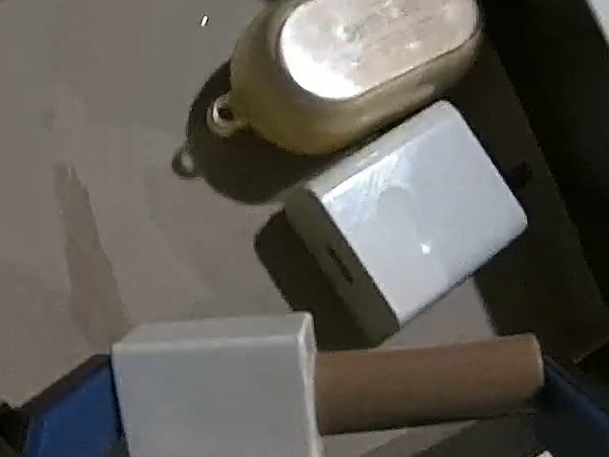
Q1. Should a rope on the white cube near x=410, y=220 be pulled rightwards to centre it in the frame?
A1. no

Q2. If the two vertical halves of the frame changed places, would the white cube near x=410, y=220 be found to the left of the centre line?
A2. yes

